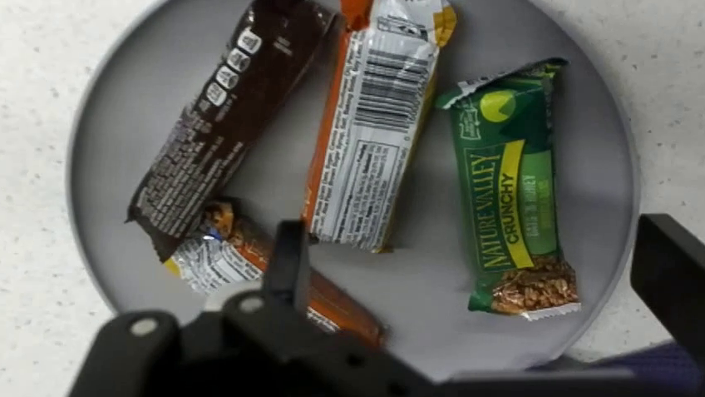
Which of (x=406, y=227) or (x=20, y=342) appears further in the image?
(x=20, y=342)

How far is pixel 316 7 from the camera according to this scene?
23.5cm

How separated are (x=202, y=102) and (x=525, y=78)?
130 millimetres

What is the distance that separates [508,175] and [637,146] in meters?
0.069

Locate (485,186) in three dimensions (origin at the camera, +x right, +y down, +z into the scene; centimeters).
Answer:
(5.8, -0.5, 26.3)

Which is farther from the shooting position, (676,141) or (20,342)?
(20,342)

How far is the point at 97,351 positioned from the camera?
3.94 inches

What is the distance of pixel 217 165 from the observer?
0.837 feet

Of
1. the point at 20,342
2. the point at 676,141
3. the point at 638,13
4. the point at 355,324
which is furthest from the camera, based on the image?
the point at 20,342

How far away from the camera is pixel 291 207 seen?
0.976ft

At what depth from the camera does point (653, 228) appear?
14.9 cm

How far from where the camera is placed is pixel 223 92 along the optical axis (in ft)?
0.777

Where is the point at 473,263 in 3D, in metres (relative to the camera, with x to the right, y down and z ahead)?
(0.058, 0.031, 0.291)

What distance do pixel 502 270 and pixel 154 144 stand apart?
0.564ft

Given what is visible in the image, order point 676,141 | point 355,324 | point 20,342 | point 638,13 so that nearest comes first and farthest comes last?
point 638,13 < point 676,141 < point 355,324 < point 20,342

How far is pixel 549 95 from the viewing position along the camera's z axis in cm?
24.3

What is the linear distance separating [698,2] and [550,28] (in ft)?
0.213

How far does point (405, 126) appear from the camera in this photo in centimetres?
24.6

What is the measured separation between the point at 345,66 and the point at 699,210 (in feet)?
0.629

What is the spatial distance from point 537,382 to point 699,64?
0.726ft

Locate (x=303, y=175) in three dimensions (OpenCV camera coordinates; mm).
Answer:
(-23, -11, 288)

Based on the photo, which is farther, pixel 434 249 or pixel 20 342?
pixel 20 342

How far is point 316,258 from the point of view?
0.313 metres
